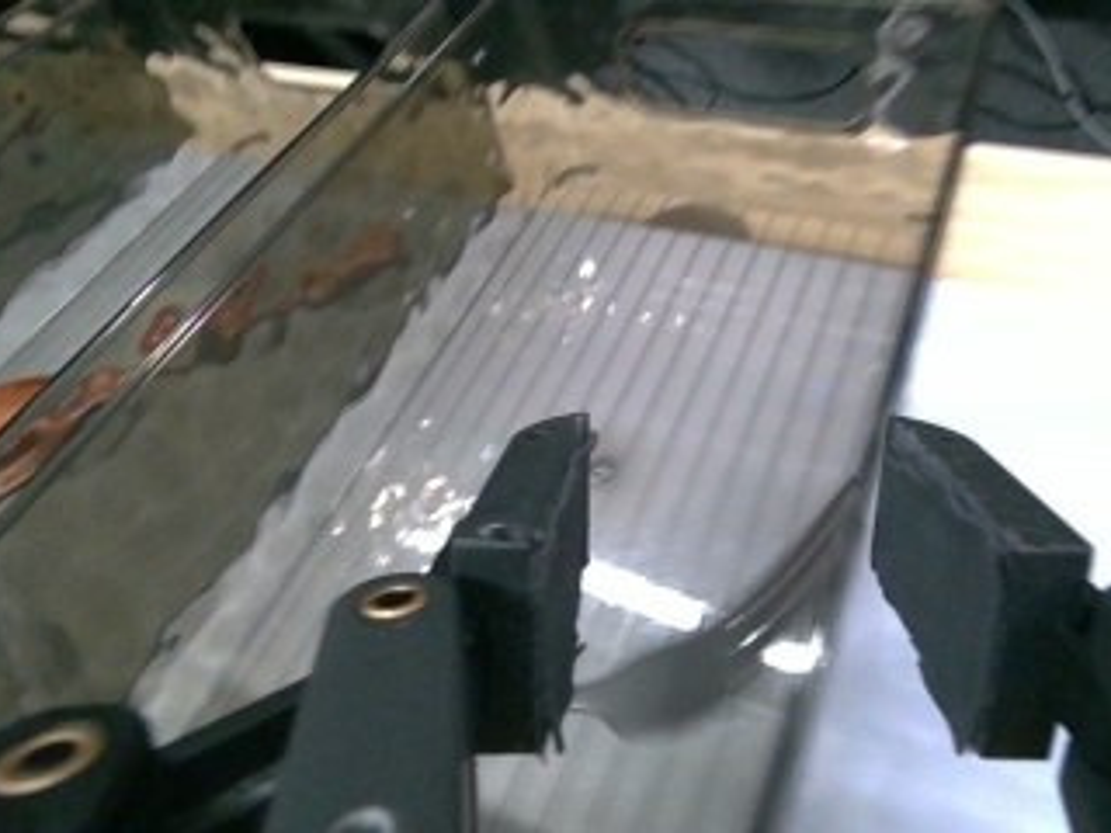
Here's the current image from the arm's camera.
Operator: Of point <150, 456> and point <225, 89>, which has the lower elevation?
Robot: It's point <225, 89>.
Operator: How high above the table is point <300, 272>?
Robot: It's 2.1 in up.
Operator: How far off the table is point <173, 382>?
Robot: It's 2.3 in up.
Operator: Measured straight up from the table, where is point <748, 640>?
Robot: Its height is 0.0 in.
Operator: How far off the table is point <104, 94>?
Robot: Its height is 1.5 in.
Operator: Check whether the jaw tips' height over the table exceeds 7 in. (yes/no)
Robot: No
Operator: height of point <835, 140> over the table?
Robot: Its height is 1.1 in.
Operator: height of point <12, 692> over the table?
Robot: Its height is 1.4 in.
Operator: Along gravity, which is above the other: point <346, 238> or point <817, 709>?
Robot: It's point <346, 238>.
